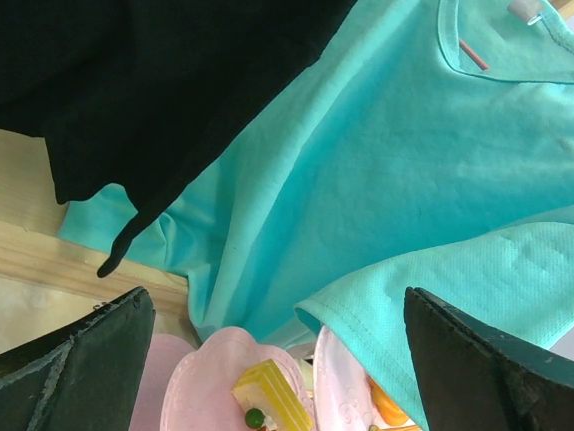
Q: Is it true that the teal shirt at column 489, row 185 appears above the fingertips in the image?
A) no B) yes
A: B
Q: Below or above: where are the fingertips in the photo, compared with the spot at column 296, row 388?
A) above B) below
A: A
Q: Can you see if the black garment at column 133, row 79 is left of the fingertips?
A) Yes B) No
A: A
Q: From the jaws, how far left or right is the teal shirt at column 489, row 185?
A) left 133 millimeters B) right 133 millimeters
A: B
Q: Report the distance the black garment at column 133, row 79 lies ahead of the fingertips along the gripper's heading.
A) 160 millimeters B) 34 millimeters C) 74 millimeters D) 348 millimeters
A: A
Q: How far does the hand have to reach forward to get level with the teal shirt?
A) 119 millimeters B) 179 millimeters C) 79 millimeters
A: A
